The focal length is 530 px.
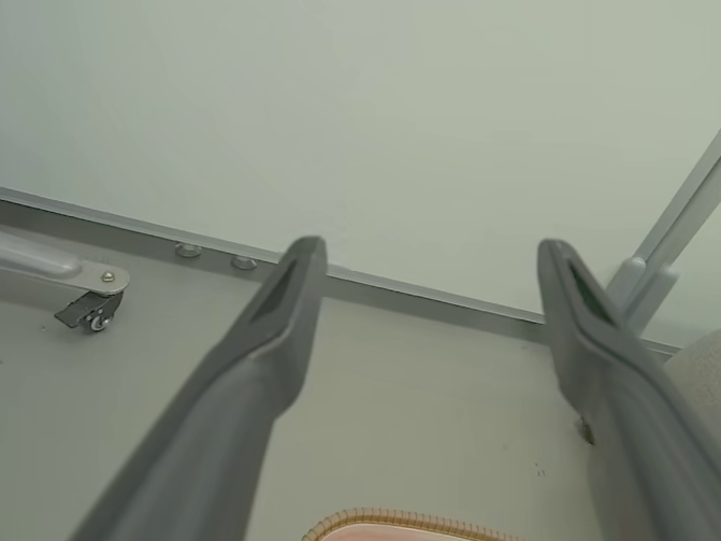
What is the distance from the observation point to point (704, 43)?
0.600 metres

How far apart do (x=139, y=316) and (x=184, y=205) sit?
0.160m

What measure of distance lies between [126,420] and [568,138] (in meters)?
0.648

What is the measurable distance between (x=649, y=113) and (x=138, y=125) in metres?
0.669

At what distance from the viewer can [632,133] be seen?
2.215 feet

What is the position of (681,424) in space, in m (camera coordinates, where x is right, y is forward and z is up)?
(0.042, 0.066, -0.020)

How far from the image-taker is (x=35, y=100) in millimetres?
660

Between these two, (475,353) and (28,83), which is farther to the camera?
(475,353)

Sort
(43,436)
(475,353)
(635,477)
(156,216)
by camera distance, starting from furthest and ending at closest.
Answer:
(475,353), (156,216), (43,436), (635,477)

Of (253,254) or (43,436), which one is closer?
(43,436)

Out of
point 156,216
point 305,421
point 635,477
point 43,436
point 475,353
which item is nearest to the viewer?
point 635,477

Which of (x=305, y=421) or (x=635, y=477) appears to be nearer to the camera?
(x=635, y=477)

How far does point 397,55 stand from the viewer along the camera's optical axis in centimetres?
61.9

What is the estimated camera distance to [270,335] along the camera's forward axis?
0.273 ft

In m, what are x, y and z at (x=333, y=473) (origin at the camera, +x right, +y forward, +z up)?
(-0.029, 0.647, -0.239)

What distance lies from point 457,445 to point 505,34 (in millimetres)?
537

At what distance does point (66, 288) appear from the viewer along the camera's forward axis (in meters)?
0.741

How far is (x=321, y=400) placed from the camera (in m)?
0.725

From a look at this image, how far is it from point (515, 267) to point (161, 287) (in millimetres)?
531

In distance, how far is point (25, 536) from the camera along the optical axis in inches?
20.55

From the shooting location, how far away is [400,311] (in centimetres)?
90.9

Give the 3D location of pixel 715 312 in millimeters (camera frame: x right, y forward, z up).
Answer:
(625, 871, -76)

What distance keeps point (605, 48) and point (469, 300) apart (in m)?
0.429
